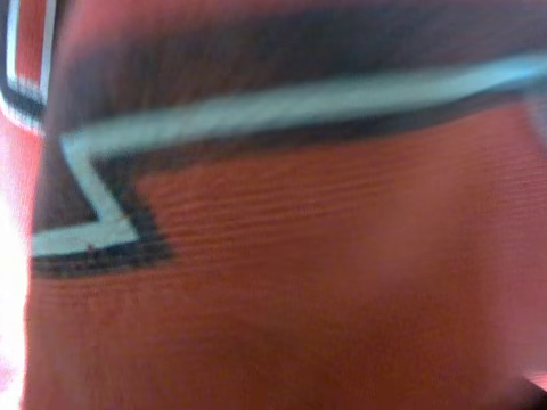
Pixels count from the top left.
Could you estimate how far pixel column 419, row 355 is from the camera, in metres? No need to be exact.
0.07 metres.

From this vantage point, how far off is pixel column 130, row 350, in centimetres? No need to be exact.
7 centimetres.

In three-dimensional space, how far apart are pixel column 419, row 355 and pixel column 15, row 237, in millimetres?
102 millimetres.

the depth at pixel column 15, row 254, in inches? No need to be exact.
4 inches.

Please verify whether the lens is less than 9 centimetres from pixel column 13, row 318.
No.

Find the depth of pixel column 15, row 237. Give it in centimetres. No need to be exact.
10 centimetres.

